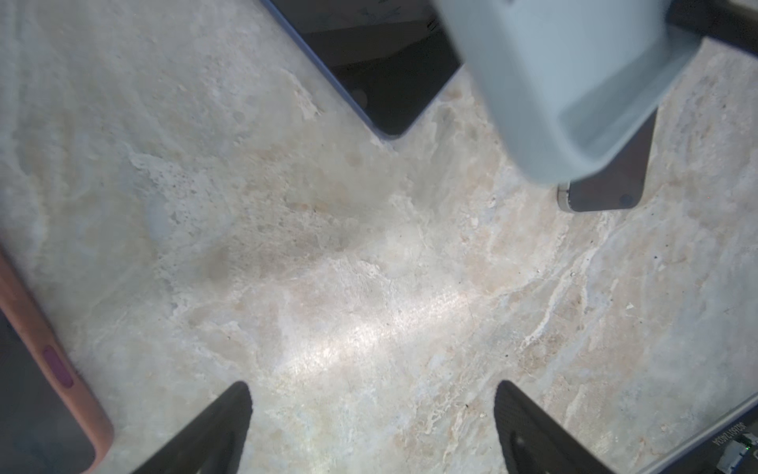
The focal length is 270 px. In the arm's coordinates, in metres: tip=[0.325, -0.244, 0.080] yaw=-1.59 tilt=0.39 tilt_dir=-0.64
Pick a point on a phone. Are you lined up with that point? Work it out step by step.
Phone: pixel (380, 48)
Where the gripper would land: (342, 315)
Gap right in the picture ≈ 0.020 m
Gap up in the picture ≈ 0.135 m
Picture right, in the arm's axes = (cos(yaw), sin(yaw)) = (cos(-1.59), sin(-1.59)) = (-0.019, -1.000)
Picture up, in the arm's axes = (-sin(yaw), cos(yaw)) = (1.000, -0.019)
Move = gap right × picture right + gap up × picture up = 0.020 × (-0.019, -1.000) + 0.135 × (1.000, -0.019) = (0.135, -0.023) m
Target = tip + move = (0.325, -0.244) + (0.135, -0.023) = (0.460, -0.267) m
Length of the move = √(0.135² + (-0.023)²) = 0.137 m
Lined up (within 0.02 m)? 0.137 ≥ 0.02, so no
